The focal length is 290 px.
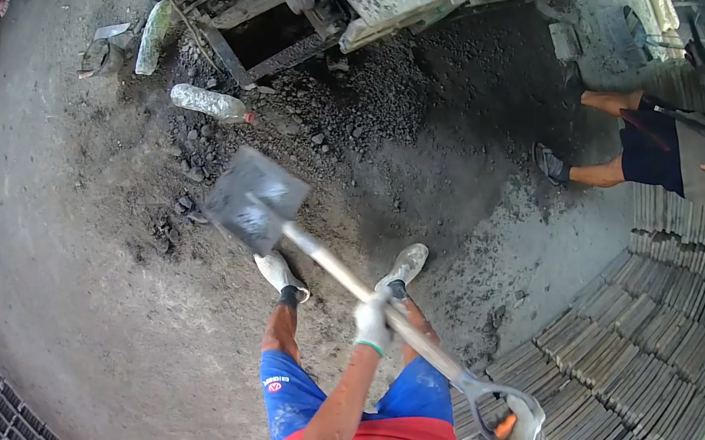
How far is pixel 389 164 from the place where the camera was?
3.284 ft

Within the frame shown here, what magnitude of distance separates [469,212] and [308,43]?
0.862m

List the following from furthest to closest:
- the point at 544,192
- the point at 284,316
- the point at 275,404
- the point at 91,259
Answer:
1. the point at 544,192
2. the point at 91,259
3. the point at 284,316
4. the point at 275,404

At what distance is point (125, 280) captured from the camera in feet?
2.832

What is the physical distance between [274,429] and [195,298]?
71.5 cm

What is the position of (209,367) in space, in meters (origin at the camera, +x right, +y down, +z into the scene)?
(-0.641, 0.654, 1.027)

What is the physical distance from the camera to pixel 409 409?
474mm

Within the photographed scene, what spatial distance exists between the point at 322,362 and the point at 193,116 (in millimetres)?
1111

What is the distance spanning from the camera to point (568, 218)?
3.937 feet

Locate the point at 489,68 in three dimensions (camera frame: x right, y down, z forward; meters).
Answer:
(0.568, -0.641, 0.960)

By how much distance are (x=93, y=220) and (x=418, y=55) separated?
1426 mm

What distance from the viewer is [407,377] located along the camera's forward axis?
55.8 cm

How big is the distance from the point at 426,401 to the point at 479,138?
3.155 feet

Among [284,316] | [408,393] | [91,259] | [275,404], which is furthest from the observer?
[91,259]

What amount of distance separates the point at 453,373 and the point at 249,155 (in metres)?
0.733

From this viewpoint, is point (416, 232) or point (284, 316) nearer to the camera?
point (284, 316)

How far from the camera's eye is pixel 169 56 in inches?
29.24

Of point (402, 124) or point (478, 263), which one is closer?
point (402, 124)

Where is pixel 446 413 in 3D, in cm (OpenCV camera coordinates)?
(20.5, 40.4, 47.3)

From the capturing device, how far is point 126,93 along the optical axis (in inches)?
29.01

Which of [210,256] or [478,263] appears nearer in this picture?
[210,256]

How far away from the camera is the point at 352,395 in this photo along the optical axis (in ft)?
1.292

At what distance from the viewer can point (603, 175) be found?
2.575 ft
